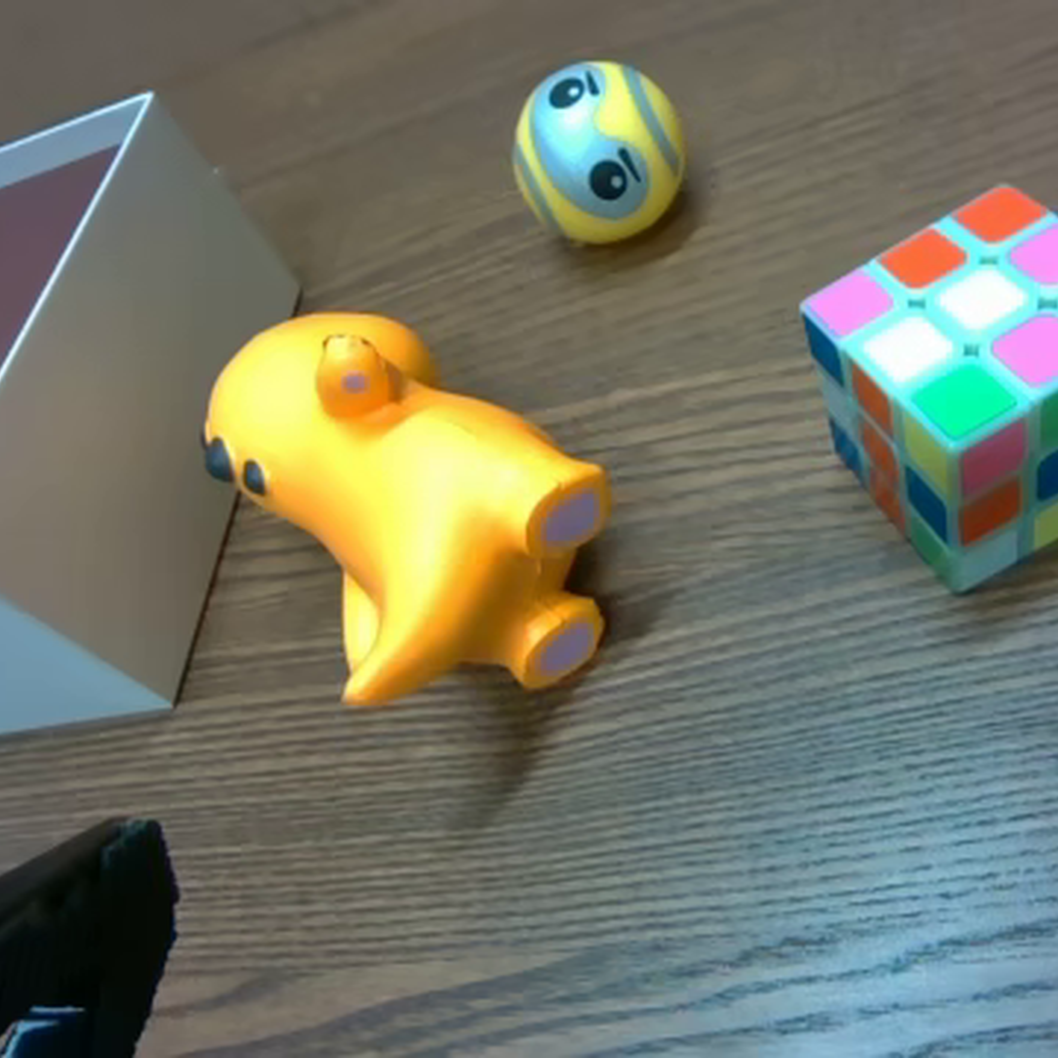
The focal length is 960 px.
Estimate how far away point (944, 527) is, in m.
0.20
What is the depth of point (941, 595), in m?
0.22
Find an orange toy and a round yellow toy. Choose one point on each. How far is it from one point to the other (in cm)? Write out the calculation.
Orange toy: at (430, 486), depth: about 21.4 cm
Round yellow toy: at (601, 160), depth: about 30.0 cm
Difference across the image: about 11.3 cm
Depth difference = 30.0 - 21.4 = 8.6 cm
Distance = sqrt(difference across the image^2 + depth difference^2) = sqrt(11.3^2 + 8.6^2) = 14.2 cm
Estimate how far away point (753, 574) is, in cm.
24.3
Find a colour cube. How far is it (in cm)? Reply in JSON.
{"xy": [1000, 336], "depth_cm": 18.9}
